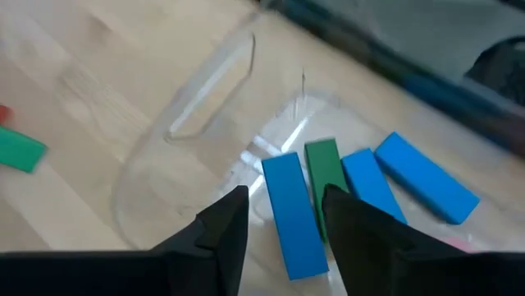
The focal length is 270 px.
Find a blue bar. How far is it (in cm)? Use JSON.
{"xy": [299, 238], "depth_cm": 19.0}
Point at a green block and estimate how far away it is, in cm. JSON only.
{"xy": [22, 150], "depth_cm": 24.7}
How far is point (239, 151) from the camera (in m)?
0.230
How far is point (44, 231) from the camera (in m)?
0.233
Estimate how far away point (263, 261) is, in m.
0.206
